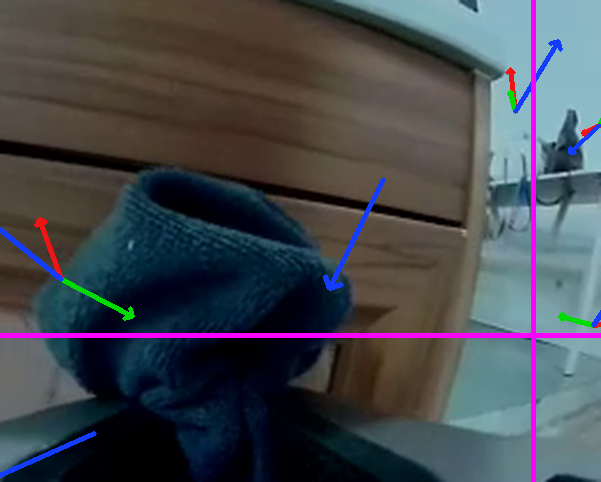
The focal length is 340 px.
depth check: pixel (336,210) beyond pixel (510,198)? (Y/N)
N
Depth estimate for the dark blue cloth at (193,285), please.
Its depth is about 7 centimeters.
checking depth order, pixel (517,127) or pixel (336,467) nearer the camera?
It looks like pixel (336,467) is nearer.
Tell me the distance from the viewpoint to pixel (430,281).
About 14 centimeters from the camera.
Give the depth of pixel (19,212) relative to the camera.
Around 8 centimeters.
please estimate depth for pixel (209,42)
Approximately 10 centimeters.
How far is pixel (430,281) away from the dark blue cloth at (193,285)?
Roughly 10 centimeters in a straight line.
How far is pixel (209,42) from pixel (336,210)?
About 7 centimeters.
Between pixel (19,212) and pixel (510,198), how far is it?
It comes to 193 centimeters.
